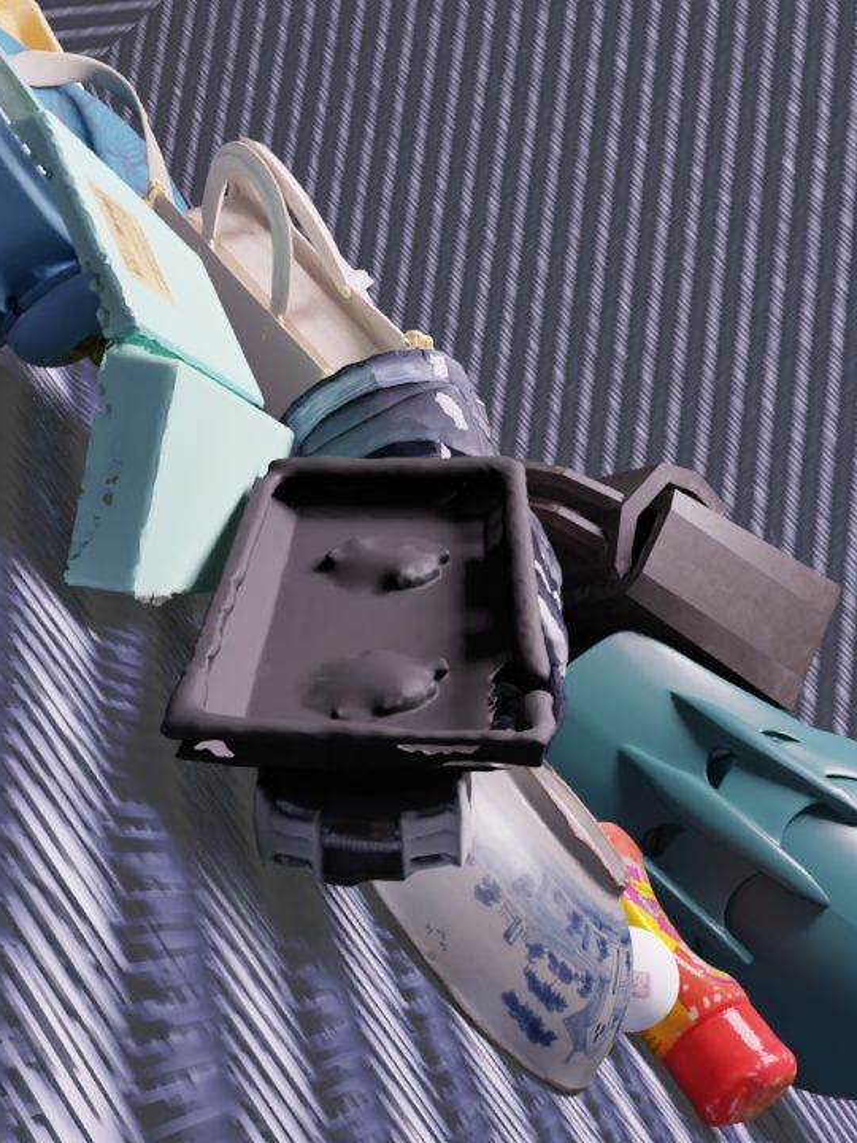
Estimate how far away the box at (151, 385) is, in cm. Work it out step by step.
Endpoints: (55, 118), (108, 591)
True size ≈ 15.4 cm
Size in the image = √((108 - 55)² + (591 - 118)²) = 476 px
Focal length ≈ 1460 px
Depth = focal length × true size / size in the image = 1460 × 15.4 / 476 = 47.2 cm
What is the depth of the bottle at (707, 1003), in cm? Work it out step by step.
Endpoints: (600, 825), (792, 1084)
True size ≈ 14.1 cm
Size in the image = √((792 - 600)² + (1084 - 825)²) = 322 px
Depth = focal length × true size / size in the image = 1460 × 14.1 / 322 = 63.9 cm
